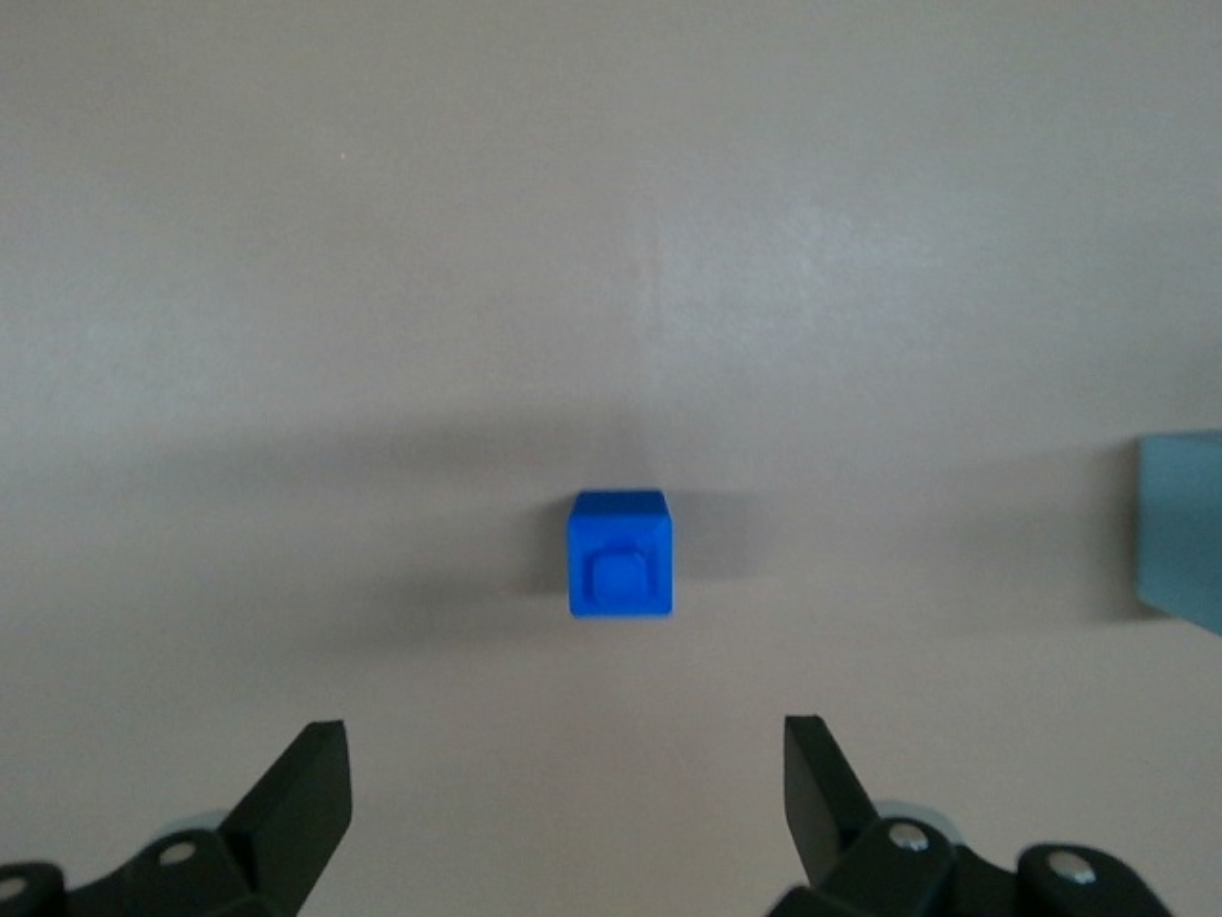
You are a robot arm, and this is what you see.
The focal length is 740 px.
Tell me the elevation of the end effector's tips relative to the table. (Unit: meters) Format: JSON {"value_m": 0.236}
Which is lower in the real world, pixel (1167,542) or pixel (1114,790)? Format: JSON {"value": "pixel (1114,790)"}
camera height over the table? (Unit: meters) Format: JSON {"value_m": 0.382}
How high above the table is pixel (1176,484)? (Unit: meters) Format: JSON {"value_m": 0.028}
